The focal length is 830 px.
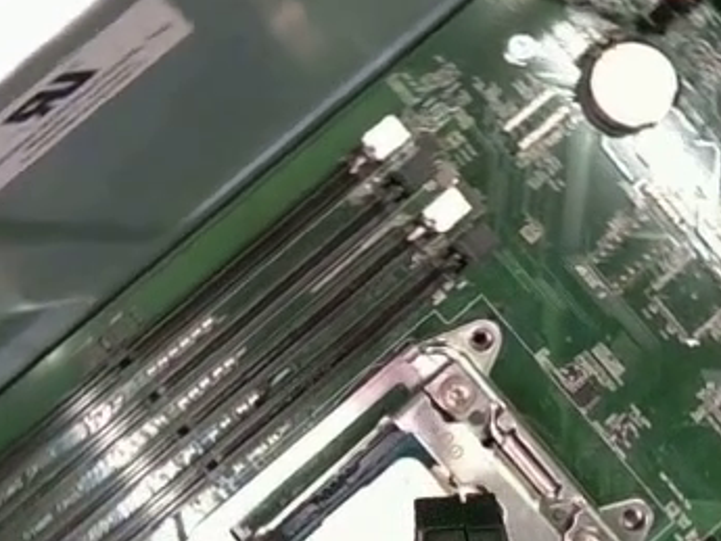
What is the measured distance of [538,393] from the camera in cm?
19.7

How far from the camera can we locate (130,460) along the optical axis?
7.76 inches

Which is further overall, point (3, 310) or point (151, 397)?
point (151, 397)

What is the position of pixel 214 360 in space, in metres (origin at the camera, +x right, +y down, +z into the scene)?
(-0.033, 0.020, 0.196)

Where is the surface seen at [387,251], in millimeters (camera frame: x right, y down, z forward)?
(6, -5, 192)

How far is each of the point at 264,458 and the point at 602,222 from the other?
3.81 inches

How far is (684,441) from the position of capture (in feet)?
0.645

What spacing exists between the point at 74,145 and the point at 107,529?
12.6 centimetres

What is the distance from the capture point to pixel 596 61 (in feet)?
0.619

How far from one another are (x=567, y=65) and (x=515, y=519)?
106 mm

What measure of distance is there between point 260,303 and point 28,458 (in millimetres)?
64

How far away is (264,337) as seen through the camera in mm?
195

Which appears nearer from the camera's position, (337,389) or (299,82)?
(299,82)

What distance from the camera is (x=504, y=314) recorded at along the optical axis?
19.6 centimetres

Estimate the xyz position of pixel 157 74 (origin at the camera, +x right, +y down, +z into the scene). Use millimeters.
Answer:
(-24, -23, 98)

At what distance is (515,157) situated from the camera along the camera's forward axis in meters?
0.195

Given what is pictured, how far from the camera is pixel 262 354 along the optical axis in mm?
195

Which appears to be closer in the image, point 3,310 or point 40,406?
point 3,310

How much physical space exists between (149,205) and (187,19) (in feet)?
0.228

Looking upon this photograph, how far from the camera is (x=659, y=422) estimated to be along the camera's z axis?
0.196m

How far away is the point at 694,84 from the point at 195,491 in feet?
0.500
